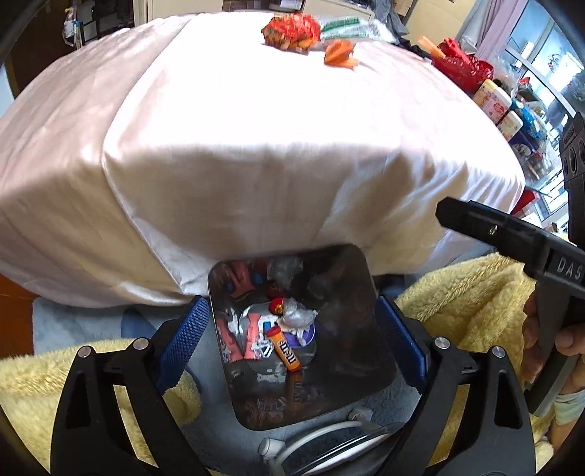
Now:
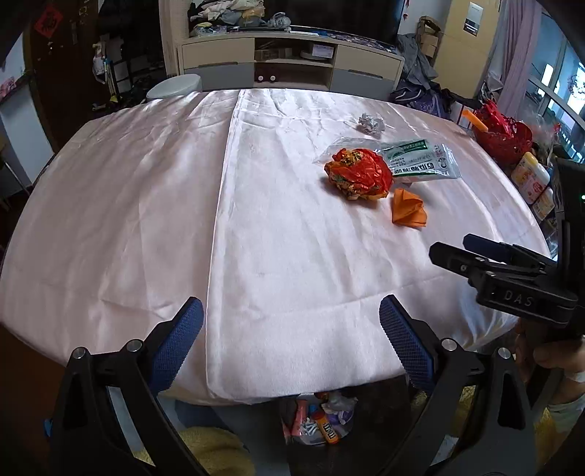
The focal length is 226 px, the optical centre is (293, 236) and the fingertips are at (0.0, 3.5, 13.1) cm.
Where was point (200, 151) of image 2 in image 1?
[158, 38]
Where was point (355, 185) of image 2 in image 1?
[285, 34]
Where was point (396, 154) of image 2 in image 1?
[331, 28]
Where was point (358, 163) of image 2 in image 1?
[287, 20]
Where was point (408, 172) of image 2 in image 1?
[340, 36]
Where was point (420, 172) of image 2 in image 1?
[351, 36]
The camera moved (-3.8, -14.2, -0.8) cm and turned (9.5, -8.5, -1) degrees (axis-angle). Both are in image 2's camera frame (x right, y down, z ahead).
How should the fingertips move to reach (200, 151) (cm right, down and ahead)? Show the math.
In image 1: (158, 38)
Lens distortion: too large to triangulate
Depth ≈ 26.2 cm
Right of the camera ≈ -12.1 cm
Down from the camera ≈ -11.0 cm
Offset = (right, down, depth) - fingertips = (-12.1, -11.0, 26.2) - (0.0, 3.5, 13.1) = (-12.1, -14.5, 13.1) cm
Between the fingers? no
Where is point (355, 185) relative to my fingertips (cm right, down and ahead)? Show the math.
In image 1: (285, 34)
Lens distortion: too large to triangulate
Depth ≈ 21.9 cm
Right of the camera ≈ 6.3 cm
Down from the camera ≈ -5.2 cm
Offset = (right, down, depth) - fingertips = (6.3, -5.2, 21.9) - (0.0, 3.5, 13.1) = (6.3, -8.7, 8.8) cm
Between the fingers? no
